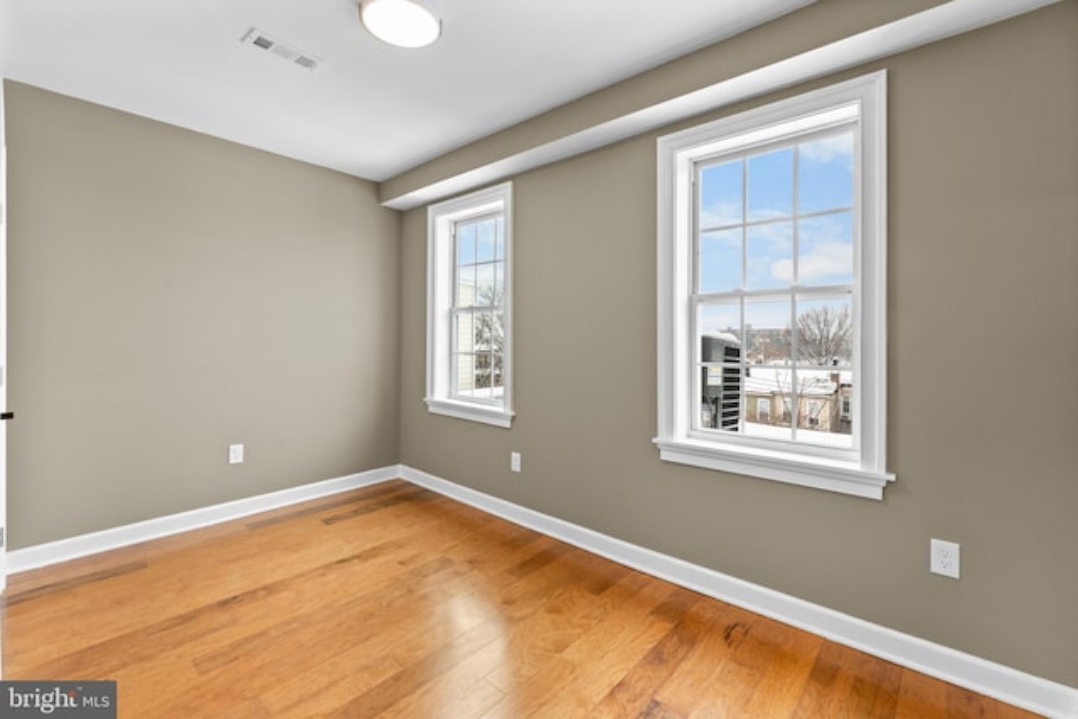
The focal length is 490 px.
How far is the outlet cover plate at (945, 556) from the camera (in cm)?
183.0
